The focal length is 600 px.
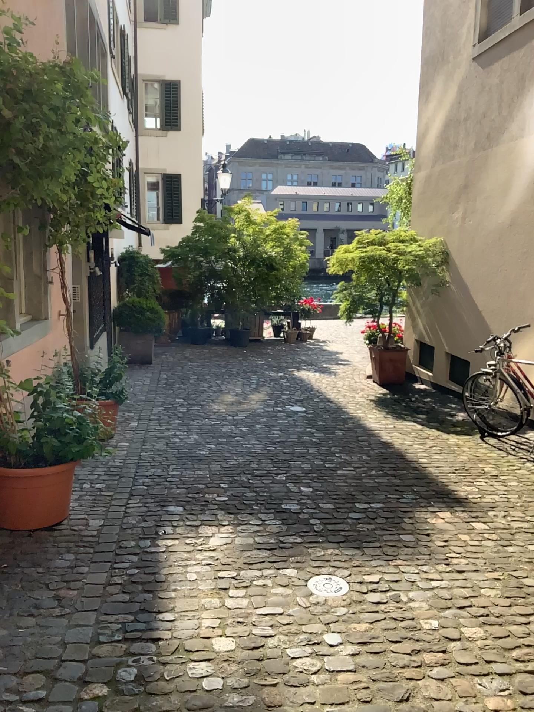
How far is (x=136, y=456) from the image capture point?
4680mm

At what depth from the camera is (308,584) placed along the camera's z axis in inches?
108

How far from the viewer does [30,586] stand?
2.67 m

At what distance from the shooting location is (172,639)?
2.28 metres

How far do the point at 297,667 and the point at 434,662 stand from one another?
1.69 ft

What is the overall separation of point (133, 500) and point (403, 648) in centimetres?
201

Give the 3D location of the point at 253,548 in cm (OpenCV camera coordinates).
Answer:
(-8, 101, 312)

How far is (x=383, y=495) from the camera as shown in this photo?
4027mm

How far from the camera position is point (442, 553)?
3131mm

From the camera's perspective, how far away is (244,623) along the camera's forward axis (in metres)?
2.41

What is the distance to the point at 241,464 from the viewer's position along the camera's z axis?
4.58 metres

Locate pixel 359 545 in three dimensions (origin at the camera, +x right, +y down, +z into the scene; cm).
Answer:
(49, 103, 320)

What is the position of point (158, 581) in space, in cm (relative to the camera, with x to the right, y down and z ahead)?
(-50, 104, 273)

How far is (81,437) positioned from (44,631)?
4.30 ft

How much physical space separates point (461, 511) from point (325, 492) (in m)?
0.88

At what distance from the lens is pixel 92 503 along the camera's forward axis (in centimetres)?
368
